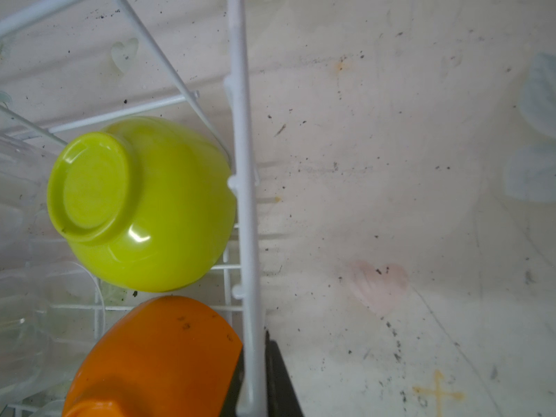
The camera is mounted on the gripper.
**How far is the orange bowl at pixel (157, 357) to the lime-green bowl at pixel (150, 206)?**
About 6.8 centimeters.

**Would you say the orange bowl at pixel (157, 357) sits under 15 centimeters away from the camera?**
Yes.

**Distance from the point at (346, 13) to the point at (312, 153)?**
It comes to 10.2 centimeters.

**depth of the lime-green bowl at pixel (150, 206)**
Close to 10.7 centimeters.

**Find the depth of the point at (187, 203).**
About 11.5 centimeters.

